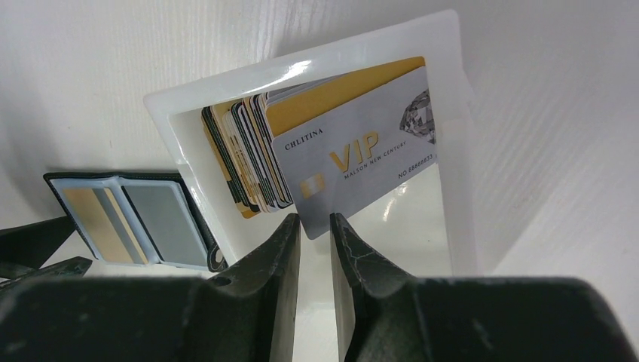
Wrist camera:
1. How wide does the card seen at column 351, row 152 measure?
2.9 in
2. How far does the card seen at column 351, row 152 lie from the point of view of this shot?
5.7 in
